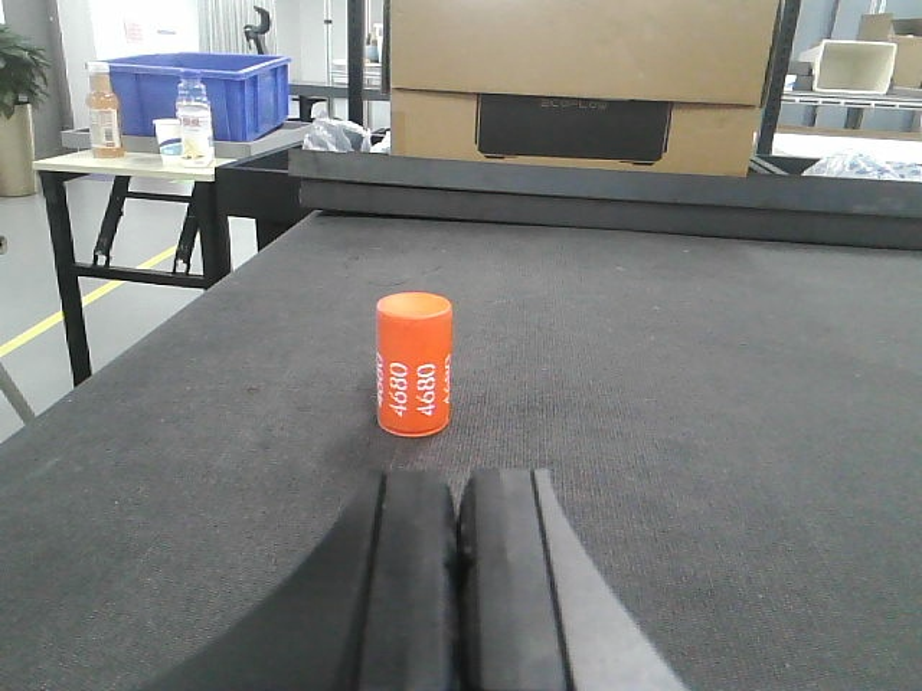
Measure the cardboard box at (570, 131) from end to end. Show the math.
Physical span ≈ 45.5 cm
Edges: (392, 122), (752, 141)
Span in pixels = sqrt((752 - 392)^2 + (141 - 122)^2) = 361 px
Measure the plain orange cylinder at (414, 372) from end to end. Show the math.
Physical span ≈ 8.8 cm
Edges: (414, 292), (414, 436)
Span in pixels = 436 - 292 = 144 px
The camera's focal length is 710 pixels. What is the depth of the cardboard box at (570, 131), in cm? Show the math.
Distance = focal length * physical span / span in pixels = 710 * 45.5 / 361 = 89.5 cm
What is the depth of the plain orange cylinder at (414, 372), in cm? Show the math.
Distance = focal length * physical span / span in pixels = 710 * 8.8 / 144 = 43.4 cm
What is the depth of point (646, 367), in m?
0.544
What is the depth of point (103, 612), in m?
0.299
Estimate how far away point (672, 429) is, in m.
0.459
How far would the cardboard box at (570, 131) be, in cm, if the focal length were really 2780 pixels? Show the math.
Distance = focal length * physical span / span in pixels = 2780 * 45.5 / 361 = 350.4 cm
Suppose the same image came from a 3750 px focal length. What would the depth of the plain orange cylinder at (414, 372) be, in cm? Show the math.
Distance = focal length * physical span / span in pixels = 3750 * 8.8 / 144 = 229.2 cm
